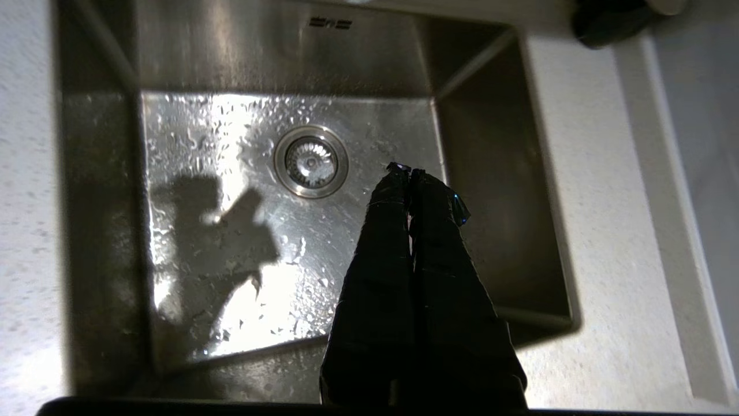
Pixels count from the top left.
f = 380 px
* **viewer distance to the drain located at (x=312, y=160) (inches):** 22.9
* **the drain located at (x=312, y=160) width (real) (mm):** 114
